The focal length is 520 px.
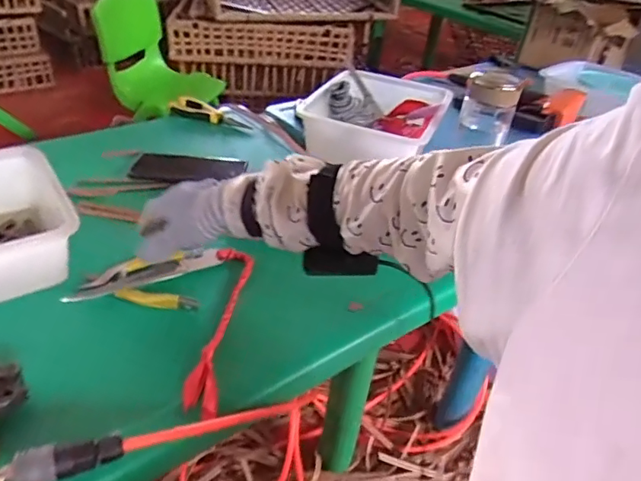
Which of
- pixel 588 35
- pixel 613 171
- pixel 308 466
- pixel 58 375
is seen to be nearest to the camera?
pixel 613 171

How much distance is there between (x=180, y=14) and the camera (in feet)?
6.092

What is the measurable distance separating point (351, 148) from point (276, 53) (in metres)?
1.221

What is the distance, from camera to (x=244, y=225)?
482 millimetres

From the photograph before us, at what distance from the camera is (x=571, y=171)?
0.802 feet

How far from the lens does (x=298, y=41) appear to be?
5.946 ft

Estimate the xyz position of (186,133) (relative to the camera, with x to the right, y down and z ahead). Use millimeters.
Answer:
(-241, -193, 934)

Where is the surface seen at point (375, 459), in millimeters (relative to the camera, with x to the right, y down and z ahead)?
(104, 414, 976)

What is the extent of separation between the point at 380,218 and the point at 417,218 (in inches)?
1.23

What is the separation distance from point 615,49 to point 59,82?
7.621 ft

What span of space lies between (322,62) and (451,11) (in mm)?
488

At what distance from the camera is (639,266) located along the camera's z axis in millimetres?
195

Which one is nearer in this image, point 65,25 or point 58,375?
point 58,375

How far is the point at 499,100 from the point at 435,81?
51.8 cm

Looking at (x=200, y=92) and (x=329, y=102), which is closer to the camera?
(x=329, y=102)

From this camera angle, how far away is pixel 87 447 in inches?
15.38

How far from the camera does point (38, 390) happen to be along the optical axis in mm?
573

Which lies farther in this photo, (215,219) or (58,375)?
(58,375)

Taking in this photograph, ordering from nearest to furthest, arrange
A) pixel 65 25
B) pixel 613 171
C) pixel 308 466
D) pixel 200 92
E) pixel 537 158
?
pixel 613 171 < pixel 537 158 < pixel 308 466 < pixel 200 92 < pixel 65 25

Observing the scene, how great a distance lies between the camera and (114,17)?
1.634 meters

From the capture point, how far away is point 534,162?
0.275 m

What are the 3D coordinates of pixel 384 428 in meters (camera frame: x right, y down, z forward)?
(0.132, 0.387, 1.062)

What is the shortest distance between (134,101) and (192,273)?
1.285 meters
